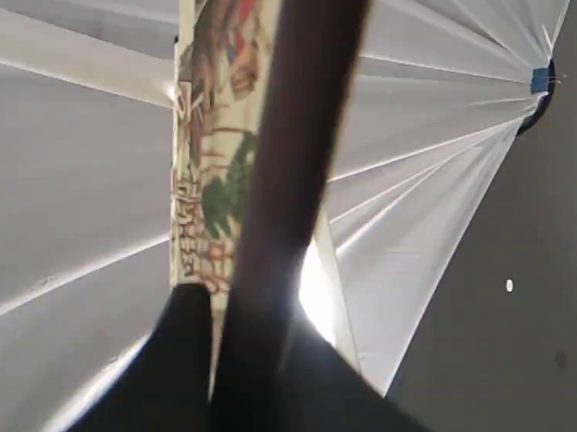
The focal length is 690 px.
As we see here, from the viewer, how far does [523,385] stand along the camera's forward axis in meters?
3.865

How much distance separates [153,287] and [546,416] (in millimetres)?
3013

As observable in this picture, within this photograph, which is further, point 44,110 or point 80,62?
point 44,110

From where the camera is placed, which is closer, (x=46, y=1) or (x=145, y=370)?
(x=145, y=370)

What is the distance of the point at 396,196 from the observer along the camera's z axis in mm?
1597

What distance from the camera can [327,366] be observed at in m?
0.090

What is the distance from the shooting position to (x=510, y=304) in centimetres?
368.4

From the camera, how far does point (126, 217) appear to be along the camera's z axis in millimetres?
1452

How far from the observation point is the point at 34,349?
154.0cm

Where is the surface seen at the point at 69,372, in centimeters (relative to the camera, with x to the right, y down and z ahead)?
(-50.4, 36.1, 159.3)

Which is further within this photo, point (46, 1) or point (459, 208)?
point (459, 208)

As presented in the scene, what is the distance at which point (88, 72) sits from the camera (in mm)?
359

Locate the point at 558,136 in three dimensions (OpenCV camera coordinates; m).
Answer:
(1.180, -0.357, 3.191)

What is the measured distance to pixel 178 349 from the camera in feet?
0.303

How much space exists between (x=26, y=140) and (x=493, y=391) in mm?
3164

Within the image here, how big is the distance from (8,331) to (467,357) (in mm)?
2782

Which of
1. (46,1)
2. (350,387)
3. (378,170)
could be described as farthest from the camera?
(378,170)

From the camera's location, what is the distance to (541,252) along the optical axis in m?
3.535

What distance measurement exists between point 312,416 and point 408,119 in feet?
4.779

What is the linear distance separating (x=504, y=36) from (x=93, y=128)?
859 millimetres

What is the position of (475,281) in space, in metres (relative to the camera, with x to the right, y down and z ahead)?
(0.923, 0.323, 3.621)

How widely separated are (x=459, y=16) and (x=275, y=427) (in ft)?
4.745

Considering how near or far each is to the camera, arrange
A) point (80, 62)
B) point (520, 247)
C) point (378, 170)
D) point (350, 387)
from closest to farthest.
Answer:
point (350, 387) → point (80, 62) → point (378, 170) → point (520, 247)
